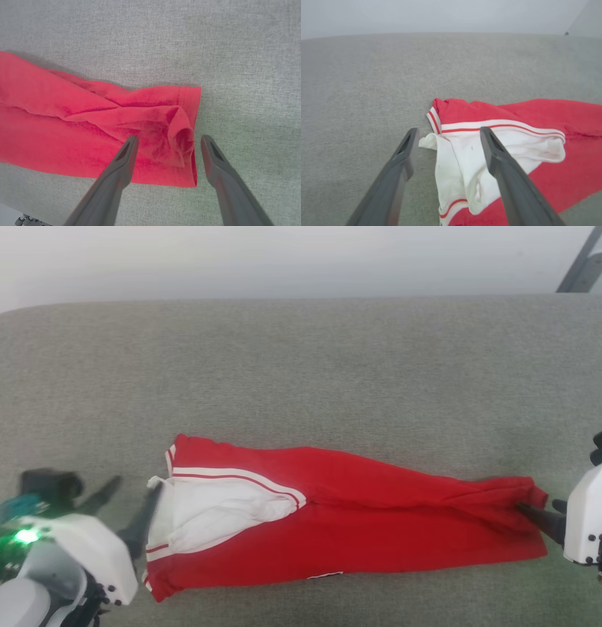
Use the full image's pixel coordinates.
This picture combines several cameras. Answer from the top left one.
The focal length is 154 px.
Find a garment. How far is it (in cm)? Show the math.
Pixel: (58, 131)
Edges: (70, 175), (88, 80)
Apparent size = √((88 - 70)² + (175 - 80)²) = 97 px
Actual size ≈ 10.7 cm
Distance = focal length × actual size / apparent size = 154 × 10.7 / 97 = 17.0 cm
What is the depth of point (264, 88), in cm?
13.2
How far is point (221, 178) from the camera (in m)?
0.08
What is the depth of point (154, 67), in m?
0.16
